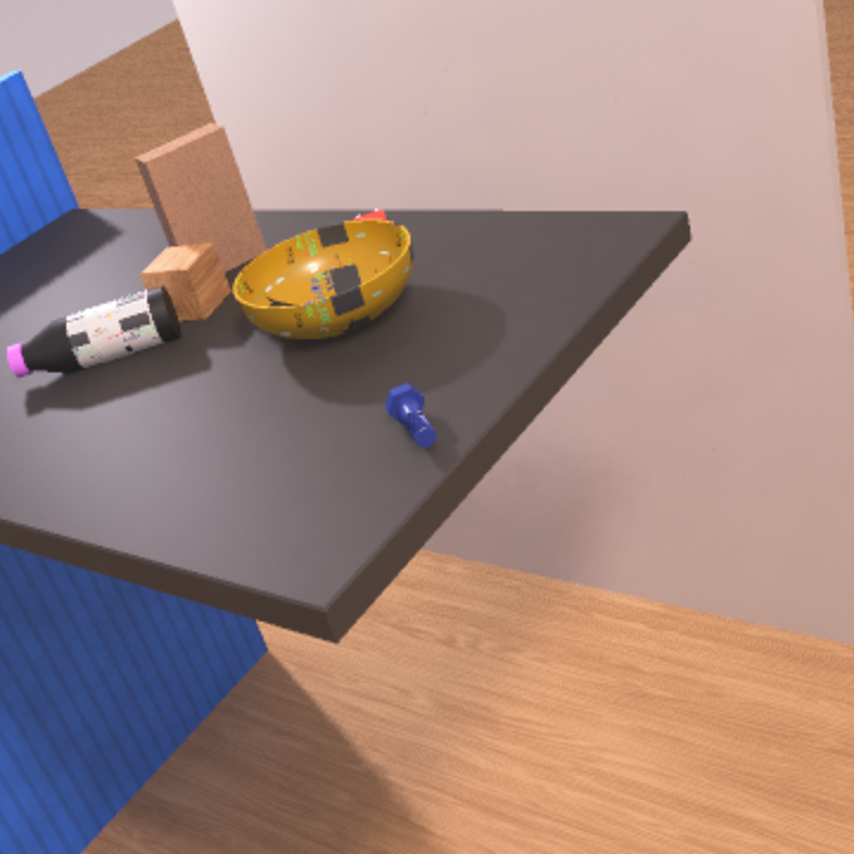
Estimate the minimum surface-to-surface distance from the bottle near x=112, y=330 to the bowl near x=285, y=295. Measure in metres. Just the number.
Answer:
0.07
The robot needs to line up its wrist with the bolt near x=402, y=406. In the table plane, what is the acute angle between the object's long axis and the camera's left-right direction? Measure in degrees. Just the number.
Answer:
73
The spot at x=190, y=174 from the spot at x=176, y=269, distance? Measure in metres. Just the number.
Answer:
0.11
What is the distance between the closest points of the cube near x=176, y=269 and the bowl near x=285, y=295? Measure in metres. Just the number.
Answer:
0.07
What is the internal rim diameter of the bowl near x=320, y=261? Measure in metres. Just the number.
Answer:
0.15
